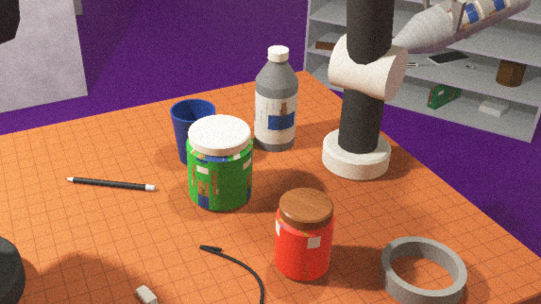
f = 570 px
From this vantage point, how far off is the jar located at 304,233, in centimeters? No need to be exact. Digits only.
63

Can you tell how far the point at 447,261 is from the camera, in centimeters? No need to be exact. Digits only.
70

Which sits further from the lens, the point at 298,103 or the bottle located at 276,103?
point at 298,103

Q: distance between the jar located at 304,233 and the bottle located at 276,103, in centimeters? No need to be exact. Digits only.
27

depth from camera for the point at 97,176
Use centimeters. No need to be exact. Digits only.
83

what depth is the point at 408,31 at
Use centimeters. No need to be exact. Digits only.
102

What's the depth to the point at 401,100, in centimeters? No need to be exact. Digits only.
233

